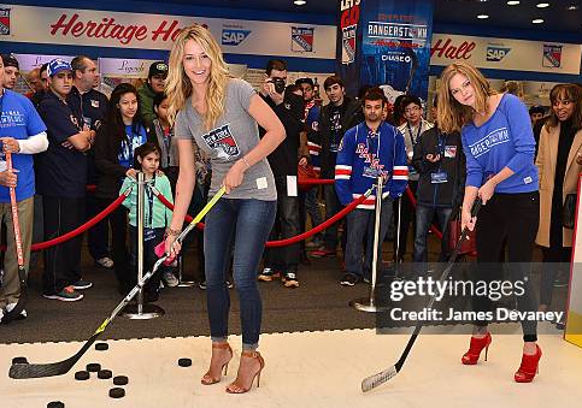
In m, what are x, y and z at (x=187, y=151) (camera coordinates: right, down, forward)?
(-0.47, -0.24, 3.15)

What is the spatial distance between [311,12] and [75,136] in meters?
9.83

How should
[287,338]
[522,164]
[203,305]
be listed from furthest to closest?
1. [203,305]
2. [287,338]
3. [522,164]

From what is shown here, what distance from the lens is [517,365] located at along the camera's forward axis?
3.68 metres

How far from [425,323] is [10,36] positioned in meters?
10.6

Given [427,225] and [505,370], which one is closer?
[505,370]

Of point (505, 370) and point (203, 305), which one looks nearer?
point (505, 370)

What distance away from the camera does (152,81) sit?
5.38m

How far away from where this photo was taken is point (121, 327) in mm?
4181

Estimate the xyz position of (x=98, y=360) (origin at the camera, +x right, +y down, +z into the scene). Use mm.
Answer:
(-994, 808, 3578)

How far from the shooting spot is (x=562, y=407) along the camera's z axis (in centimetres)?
314

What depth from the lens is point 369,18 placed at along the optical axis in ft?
25.2

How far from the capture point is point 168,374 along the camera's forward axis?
3.40m

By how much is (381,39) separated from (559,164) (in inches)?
137

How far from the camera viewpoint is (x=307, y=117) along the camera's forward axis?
7.10 m

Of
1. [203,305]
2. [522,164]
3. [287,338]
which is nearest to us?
[522,164]

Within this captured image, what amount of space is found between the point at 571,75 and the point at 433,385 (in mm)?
13693

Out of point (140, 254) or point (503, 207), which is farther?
point (140, 254)

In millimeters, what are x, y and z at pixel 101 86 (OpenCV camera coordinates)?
(-3487, -2177, 12852)

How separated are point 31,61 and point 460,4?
7.73 metres

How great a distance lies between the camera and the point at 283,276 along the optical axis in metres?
5.50

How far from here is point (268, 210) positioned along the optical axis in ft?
10.0

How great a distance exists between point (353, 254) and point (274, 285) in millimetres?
677
